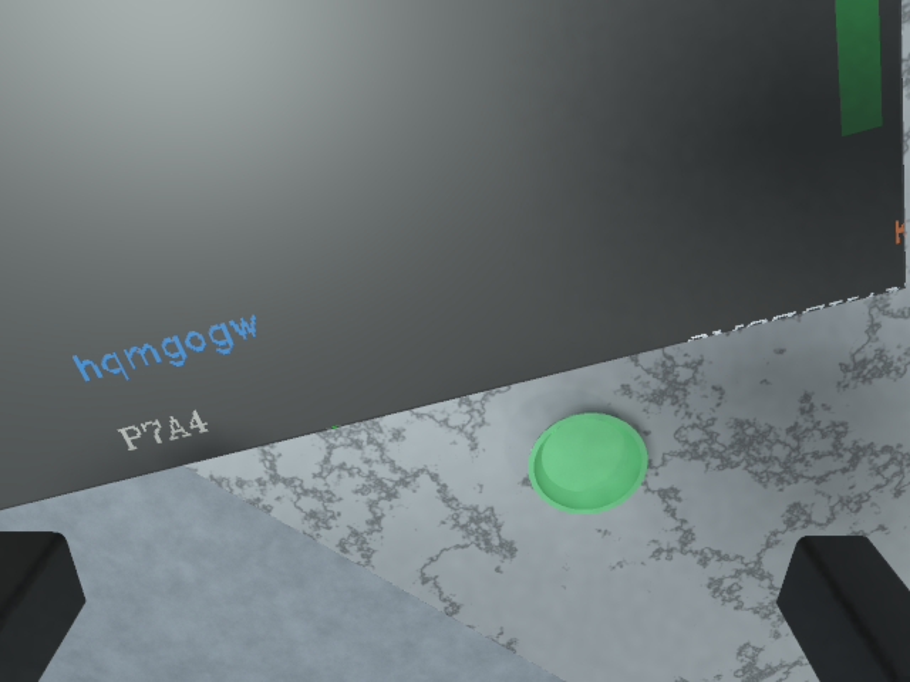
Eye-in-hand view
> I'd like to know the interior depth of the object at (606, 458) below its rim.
roughly 8 mm
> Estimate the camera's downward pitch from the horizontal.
roughly 67 deg
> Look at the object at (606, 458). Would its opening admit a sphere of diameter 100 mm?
no
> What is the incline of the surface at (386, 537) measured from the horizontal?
roughly 0 deg
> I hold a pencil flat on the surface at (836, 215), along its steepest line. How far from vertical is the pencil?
roughly 90 deg
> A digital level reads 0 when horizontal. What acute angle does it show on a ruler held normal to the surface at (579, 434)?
roughly 90 deg
